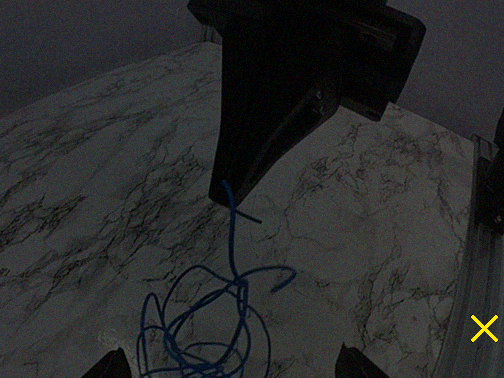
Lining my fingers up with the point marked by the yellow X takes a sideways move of 25 cm right.
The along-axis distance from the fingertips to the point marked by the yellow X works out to 10 cm.
